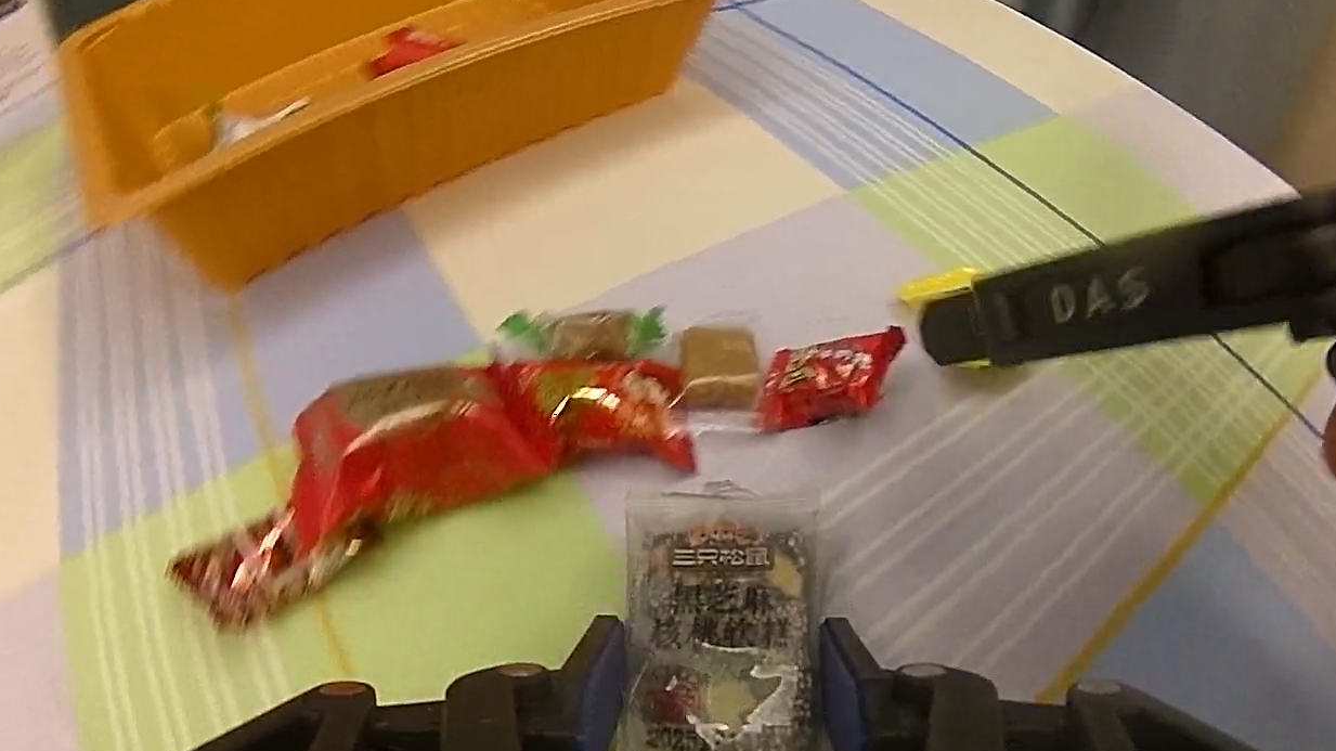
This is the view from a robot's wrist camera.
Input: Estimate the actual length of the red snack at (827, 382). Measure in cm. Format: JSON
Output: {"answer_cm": 3.4}
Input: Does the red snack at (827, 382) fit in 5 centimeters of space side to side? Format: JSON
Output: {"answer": true}
